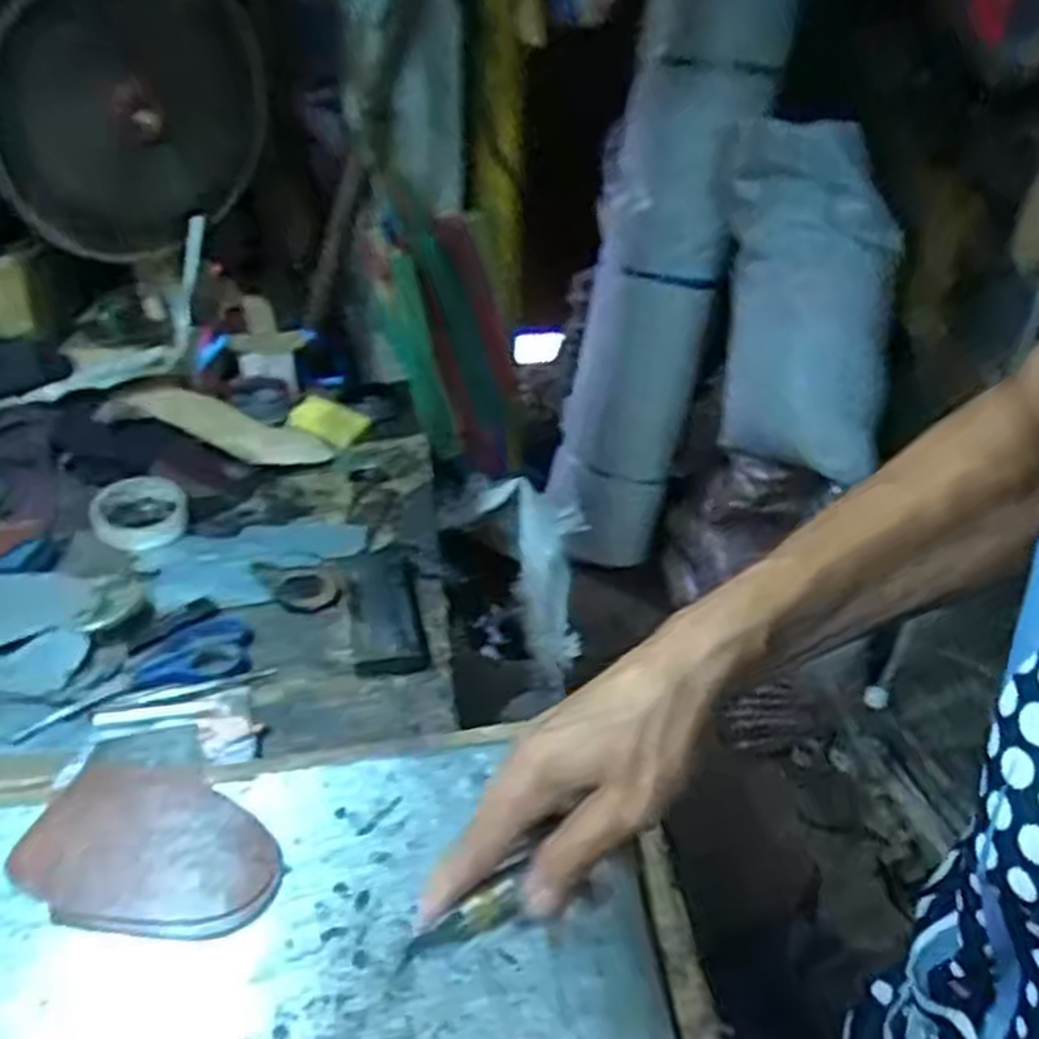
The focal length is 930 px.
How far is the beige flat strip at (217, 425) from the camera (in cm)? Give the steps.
Opposite edges: (114, 394), (330, 460)
Actual span ≈ 25.9 cm
Span in the image = √((330 − 114)² + (460 − 394)²) = 226 px
Depth = focal length × actual span / span in the image = 930 × 25.9 / 226 = 106.6 cm
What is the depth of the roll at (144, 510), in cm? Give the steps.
Opposite edges: (87, 515), (189, 515)
Actual span ≈ 10.0 cm
Span in the image = 189 − 87 = 102 px
Depth = focal length × actual span / span in the image = 930 × 10.0 / 102 = 91.2 cm
